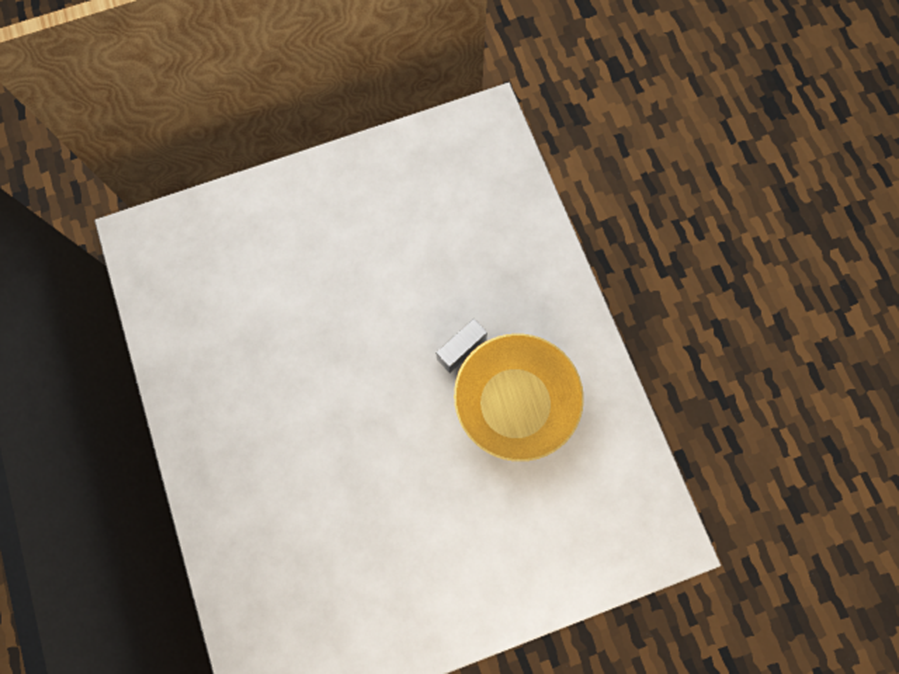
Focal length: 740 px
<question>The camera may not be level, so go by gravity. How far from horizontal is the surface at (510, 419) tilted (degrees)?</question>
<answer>0 degrees</answer>
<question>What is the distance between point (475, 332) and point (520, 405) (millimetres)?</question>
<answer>120 mm</answer>
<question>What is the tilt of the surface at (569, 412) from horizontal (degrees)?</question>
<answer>61 degrees</answer>
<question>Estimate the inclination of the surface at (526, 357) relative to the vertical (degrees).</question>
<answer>33 degrees</answer>
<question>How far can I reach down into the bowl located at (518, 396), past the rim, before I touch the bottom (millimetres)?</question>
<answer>58 mm</answer>
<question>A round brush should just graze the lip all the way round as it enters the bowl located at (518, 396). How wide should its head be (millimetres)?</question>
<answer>165 mm</answer>
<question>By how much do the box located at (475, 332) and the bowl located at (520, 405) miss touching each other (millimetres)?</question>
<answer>15 mm</answer>
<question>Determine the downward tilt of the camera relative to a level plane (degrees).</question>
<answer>75 degrees</answer>
